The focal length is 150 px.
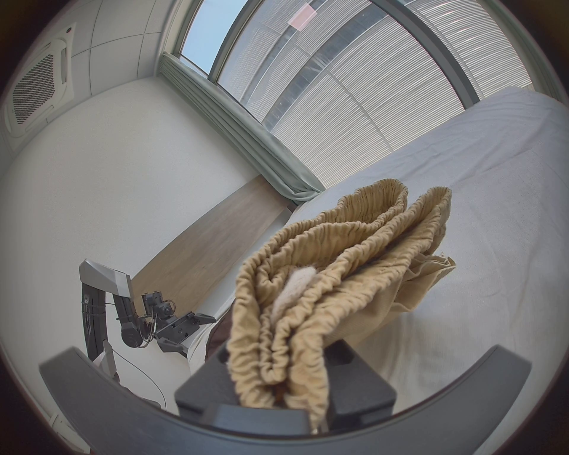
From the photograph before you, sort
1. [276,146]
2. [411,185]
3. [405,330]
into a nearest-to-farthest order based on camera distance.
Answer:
[405,330] < [411,185] < [276,146]

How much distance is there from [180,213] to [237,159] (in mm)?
717

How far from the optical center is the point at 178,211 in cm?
91.5

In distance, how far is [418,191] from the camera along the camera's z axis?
36.2 cm

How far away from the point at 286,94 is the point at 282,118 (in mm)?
197

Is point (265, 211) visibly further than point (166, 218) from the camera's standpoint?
Yes

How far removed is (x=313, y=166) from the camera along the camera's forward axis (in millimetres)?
1276

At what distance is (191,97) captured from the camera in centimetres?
113.0

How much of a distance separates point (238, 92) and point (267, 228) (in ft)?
4.35

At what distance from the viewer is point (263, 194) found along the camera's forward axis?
1321 millimetres

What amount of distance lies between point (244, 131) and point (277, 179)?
51.9 cm

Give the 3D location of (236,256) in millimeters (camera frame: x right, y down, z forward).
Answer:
(-322, 190, 1014)

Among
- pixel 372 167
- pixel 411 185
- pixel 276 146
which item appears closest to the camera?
pixel 411 185

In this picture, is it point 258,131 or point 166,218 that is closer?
point 166,218

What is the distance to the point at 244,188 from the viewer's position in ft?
4.08

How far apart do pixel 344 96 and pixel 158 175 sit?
144.1cm

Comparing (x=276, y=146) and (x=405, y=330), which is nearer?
(x=405, y=330)

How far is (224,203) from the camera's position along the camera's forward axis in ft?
3.60

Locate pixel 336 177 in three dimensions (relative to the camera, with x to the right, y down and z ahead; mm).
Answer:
(445, -430, 1244)

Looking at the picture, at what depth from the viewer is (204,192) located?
1057 mm

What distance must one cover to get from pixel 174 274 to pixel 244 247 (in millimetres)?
491

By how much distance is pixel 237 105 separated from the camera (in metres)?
1.08

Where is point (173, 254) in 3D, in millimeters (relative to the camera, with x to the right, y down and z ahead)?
(-669, 160, 800)
